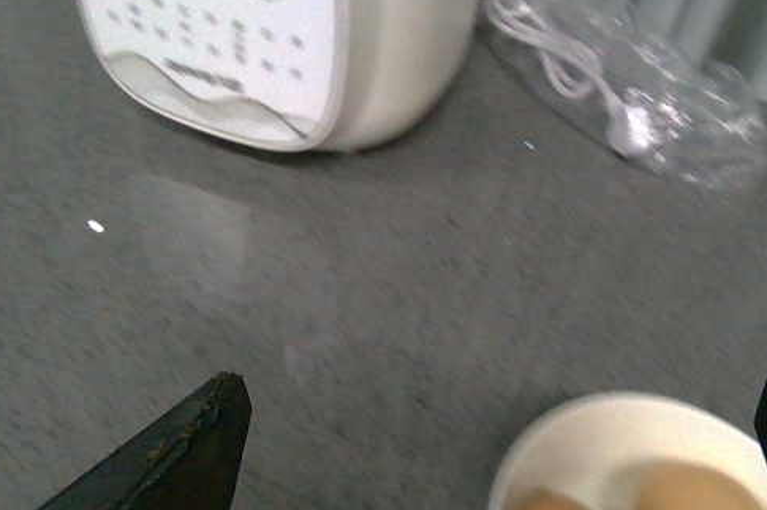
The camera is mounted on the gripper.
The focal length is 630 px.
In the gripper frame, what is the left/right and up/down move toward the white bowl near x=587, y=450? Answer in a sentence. It's 1.8 inches right and 4.1 inches down.
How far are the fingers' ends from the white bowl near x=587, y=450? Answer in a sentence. It measures 5.5 inches.
